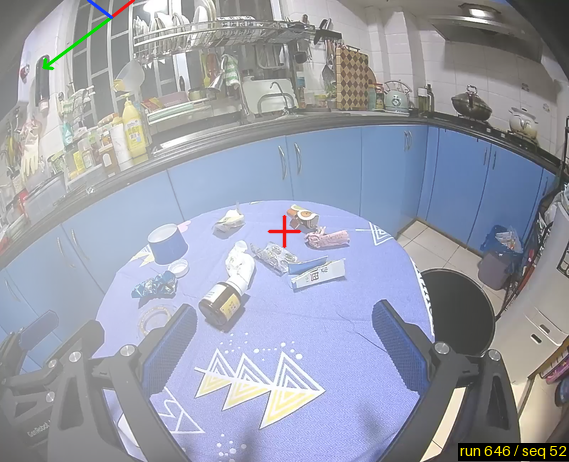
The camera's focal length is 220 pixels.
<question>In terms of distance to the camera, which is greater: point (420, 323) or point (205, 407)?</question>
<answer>Point (420, 323).</answer>
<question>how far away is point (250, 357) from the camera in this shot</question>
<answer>Its depth is about 22.8 centimeters.</answer>
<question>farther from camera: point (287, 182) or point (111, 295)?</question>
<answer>My answer is point (287, 182).</answer>
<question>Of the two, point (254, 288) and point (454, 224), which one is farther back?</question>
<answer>Point (454, 224) is further.</answer>
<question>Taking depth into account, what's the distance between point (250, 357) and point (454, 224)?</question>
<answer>The distance is about 152.4 centimeters.</answer>
